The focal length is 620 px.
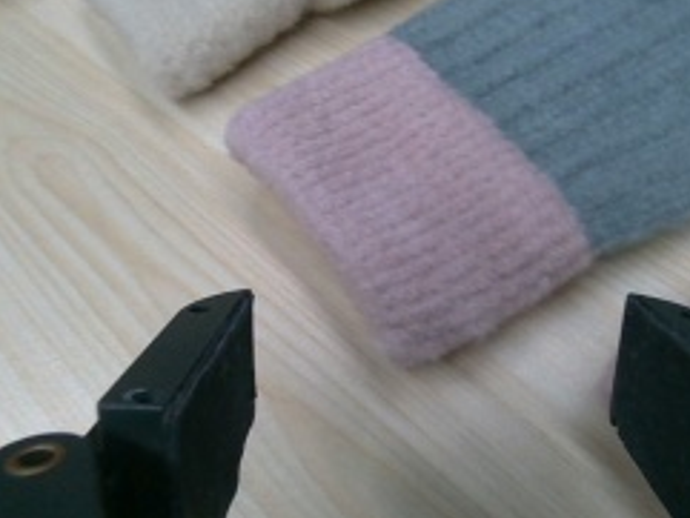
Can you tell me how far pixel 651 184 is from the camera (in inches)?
5.30

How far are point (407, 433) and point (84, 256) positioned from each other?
9.8 centimetres

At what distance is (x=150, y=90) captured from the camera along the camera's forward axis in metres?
0.195

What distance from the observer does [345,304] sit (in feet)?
0.485

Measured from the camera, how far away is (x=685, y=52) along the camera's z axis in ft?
0.501

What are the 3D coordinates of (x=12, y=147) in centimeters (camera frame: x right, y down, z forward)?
(-10.0, -3.3, 19.3)

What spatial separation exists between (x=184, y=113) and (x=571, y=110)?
109mm

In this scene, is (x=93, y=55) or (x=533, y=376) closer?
(x=533, y=376)

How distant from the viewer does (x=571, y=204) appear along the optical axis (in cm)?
13.2

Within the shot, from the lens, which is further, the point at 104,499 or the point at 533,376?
the point at 533,376

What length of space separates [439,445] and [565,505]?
2.7cm

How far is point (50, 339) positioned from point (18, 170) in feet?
0.195

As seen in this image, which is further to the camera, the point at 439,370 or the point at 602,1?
the point at 602,1

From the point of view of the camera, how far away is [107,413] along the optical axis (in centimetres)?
6.6

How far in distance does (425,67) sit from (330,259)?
2.22 inches

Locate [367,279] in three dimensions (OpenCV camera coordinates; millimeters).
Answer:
(5, 4, 131)

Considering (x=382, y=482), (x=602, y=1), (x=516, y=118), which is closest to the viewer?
(x=382, y=482)

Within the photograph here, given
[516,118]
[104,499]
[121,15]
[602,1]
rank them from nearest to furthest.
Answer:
[104,499]
[516,118]
[602,1]
[121,15]

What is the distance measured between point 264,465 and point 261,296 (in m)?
0.041

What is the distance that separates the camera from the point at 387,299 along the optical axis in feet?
0.419

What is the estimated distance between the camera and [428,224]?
13.4cm

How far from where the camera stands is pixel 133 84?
0.197m

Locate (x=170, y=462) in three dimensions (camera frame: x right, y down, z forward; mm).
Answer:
(-18, 21, 65)
